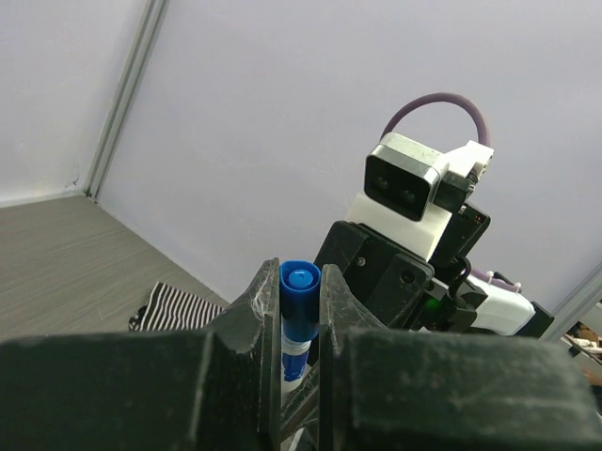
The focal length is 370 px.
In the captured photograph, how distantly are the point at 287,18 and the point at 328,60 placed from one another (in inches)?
4.64

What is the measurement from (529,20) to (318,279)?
0.701m

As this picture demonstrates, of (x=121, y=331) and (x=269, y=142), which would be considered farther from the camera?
(x=269, y=142)

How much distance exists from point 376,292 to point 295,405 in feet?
0.237

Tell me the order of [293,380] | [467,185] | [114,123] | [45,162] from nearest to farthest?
1. [293,380]
2. [467,185]
3. [45,162]
4. [114,123]

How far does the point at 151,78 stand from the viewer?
2.717 feet

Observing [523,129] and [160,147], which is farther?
[160,147]

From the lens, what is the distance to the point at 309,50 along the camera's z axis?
28.08 inches

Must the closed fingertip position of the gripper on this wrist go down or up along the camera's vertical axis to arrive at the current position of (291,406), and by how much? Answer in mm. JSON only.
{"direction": "down", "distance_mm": 69}

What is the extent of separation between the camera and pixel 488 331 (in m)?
0.445

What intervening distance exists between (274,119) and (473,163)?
607 mm

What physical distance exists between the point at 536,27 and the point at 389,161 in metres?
0.599

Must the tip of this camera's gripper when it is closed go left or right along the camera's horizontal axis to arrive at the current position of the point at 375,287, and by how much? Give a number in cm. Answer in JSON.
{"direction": "right", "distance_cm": 4.4}

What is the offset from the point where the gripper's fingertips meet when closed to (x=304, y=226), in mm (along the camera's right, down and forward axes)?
(9, -18, 644)

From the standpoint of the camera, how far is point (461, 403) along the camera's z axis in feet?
0.104

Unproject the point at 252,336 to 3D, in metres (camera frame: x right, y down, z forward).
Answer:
(-0.010, 0.023, 0.077)

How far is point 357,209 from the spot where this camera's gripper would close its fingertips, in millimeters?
103

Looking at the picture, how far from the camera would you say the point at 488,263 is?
27.47 inches

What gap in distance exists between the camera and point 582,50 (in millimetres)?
588

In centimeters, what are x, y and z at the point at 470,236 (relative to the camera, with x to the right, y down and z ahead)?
(12.9, 0.7, 28.0)

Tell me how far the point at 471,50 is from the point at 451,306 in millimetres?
517

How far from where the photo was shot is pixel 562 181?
63.3 centimetres

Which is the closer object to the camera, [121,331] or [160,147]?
[121,331]

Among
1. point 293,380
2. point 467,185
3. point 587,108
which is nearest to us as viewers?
point 293,380

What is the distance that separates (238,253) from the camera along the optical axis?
85.4 centimetres

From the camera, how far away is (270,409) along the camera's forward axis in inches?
3.27

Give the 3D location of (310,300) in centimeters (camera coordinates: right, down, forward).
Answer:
(0.3, 2.5, 12.5)
